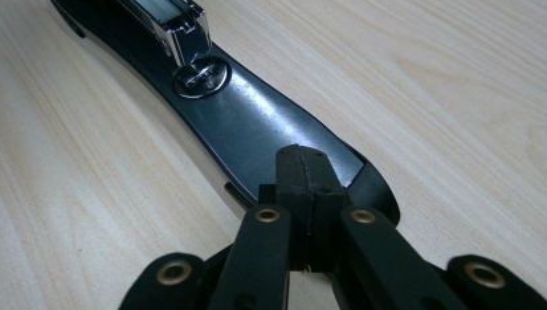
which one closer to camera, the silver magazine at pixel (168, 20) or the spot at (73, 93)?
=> The silver magazine at pixel (168, 20)
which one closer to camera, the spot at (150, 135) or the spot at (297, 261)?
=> The spot at (297, 261)
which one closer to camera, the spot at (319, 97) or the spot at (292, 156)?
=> The spot at (292, 156)
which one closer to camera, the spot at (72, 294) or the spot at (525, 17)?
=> The spot at (72, 294)
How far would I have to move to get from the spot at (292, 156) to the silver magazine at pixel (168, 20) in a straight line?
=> 2.9 inches
